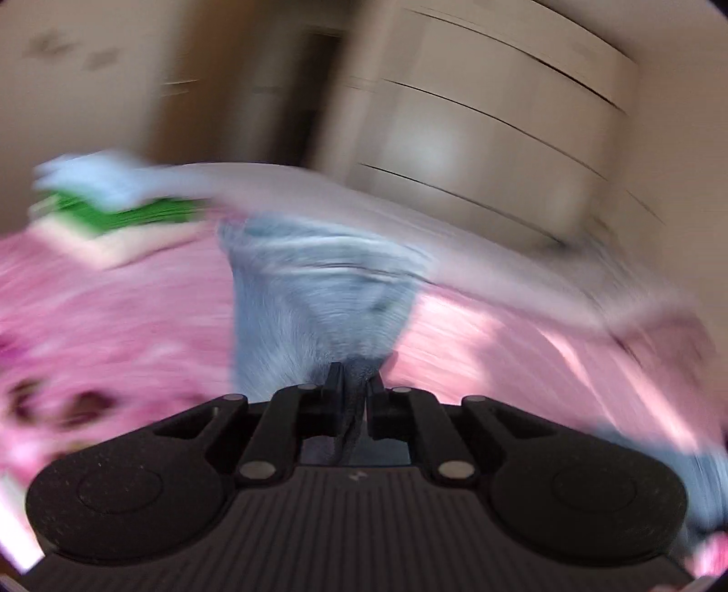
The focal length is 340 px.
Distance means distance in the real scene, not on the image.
- Straight-line distance, the point at [154, 40] to the point at [335, 98]? Reply in plain English.
- 120.9 centimetres or so.
- Tell me if the point at [612, 198] is beyond 100 centimetres from the camera.
- Yes.
- Measure the straight-line distance from the point at [214, 451] to the point at [612, 198]. Reply in plain English.
- approx 263.5 centimetres
- How far back from the point at [367, 226] is the point at [335, 98] along the optical axis? Reply in plain English.
- The gap is 110.2 centimetres.
